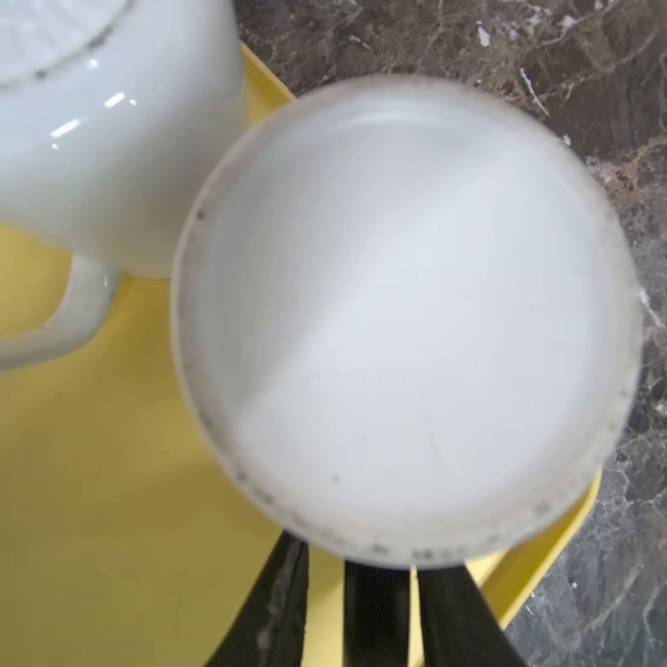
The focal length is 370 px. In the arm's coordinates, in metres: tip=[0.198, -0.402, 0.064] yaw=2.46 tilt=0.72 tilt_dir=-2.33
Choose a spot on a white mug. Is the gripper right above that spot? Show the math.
White mug: at (60, 117)
Spot straight below the gripper: (349, 511)
Gap right in the image ~ -0.064 m
Gap up in the image ~ 0.085 m
Image right, in the arm's axes = (cos(yaw), sin(yaw)) = (cos(2.46), sin(2.46)) = (-0.777, 0.630)
Image up, in the arm's axes = (-sin(yaw), cos(yaw)) = (-0.630, -0.777)
Move = gap right * image right + gap up * image up = -0.064 * (-0.777, 0.630) + 0.085 * (-0.630, -0.777) = (-0.004, -0.106) m
Goal = tip + move = (0.198, -0.402) + (-0.004, -0.106) = (0.194, -0.508) m
Length of the move = sqrt((-0.004)**2 + (-0.106)**2) = 0.106 m
Lined up (within 0.02 m)? 0.106 >= 0.02, so no
